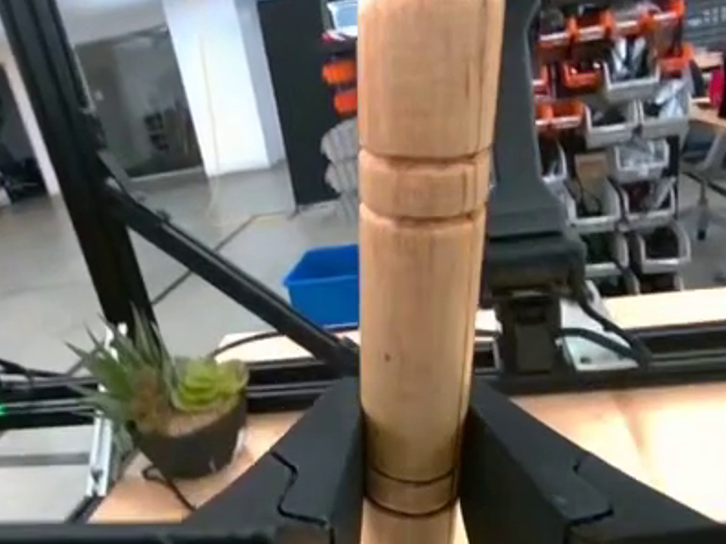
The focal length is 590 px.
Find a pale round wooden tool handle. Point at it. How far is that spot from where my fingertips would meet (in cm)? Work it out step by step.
Where the fingertips would meet: at (403, 401), depth ~ 10.9 cm
Pale round wooden tool handle: at (429, 6), depth ~ 6.5 cm
Forward = object depth - fingertip depth = 6.5 - 10.9 = -4.4 cm
Right of the fingertips ~ -0.1 cm
Down from the fingertips ~ -5.1 cm
Distance = sqrt(forward**2 + right**2 + down**2) = sqrt((-4.4)**2 + (-0.1)**2 + (-5.1)**2) = 6.7 cm
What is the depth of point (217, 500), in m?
0.06
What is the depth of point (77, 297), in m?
3.80
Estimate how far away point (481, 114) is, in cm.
7.1
